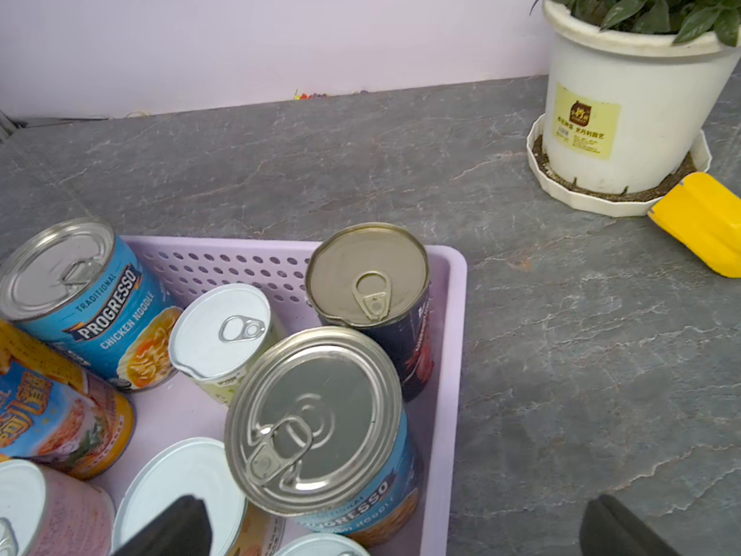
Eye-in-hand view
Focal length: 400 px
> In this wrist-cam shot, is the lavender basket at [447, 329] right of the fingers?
Yes.
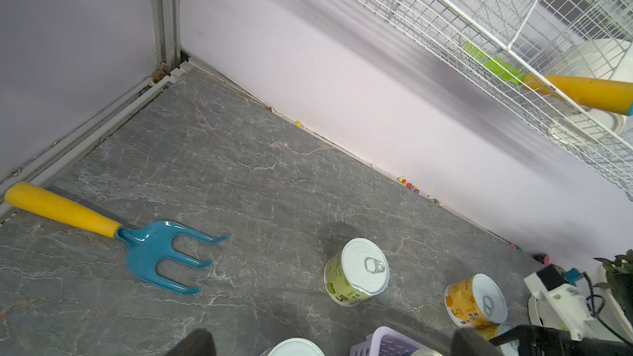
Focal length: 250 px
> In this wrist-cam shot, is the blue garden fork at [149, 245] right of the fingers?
No.
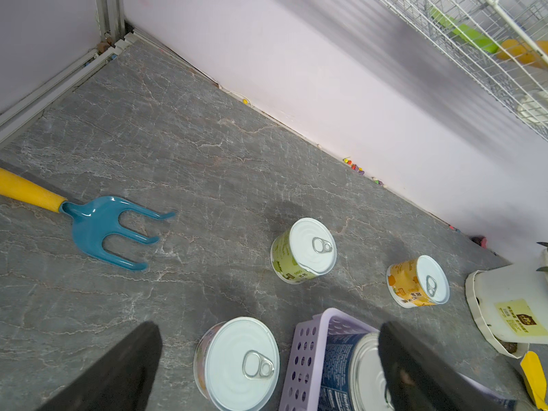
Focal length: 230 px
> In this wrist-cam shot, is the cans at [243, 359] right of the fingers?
No.
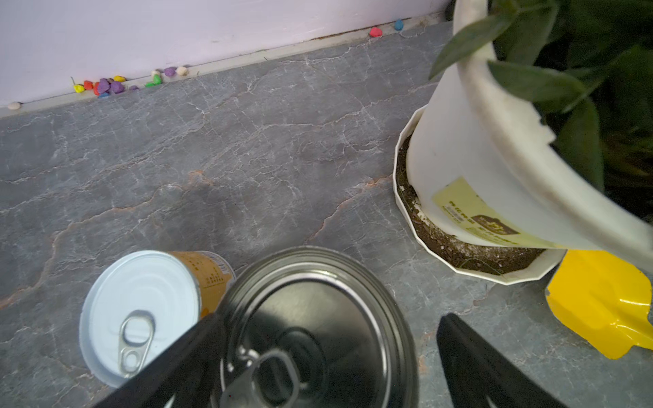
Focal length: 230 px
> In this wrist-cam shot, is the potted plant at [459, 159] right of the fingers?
Yes.
